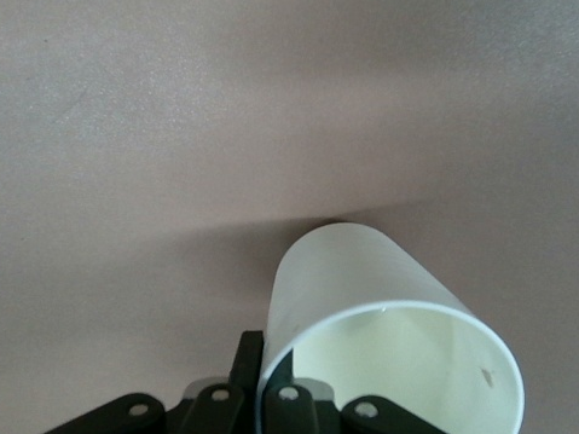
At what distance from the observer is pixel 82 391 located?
0.23 m

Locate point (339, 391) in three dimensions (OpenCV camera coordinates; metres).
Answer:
(0.019, 0.067, 0.183)

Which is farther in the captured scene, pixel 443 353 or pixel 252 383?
pixel 443 353

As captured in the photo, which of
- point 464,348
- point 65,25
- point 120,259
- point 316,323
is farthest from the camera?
point 120,259

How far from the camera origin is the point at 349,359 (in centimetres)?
19.6

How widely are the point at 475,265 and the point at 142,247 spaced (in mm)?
149

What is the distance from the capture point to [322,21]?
178 millimetres

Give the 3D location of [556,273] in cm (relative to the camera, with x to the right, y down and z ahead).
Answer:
(12.0, 2.6, 20.9)

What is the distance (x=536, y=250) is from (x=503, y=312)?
1.27 inches

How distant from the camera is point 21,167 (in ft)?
0.65

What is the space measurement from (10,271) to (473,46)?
8.72 inches

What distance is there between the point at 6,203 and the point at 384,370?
0.17m

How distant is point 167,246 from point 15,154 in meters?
0.07

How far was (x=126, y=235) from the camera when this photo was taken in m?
0.21

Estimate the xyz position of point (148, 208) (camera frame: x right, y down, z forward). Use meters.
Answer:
(-0.061, -0.004, 0.203)

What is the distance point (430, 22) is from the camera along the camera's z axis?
0.583 feet

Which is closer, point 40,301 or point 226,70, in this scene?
point 226,70

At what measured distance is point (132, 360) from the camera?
0.23 m

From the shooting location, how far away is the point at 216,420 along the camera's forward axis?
0.11 m

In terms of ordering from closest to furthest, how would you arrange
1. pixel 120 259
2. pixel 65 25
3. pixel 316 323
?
pixel 316 323
pixel 65 25
pixel 120 259

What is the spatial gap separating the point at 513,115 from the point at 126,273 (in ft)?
0.59

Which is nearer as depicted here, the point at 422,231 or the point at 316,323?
the point at 316,323

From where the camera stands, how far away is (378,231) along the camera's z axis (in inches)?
8.02
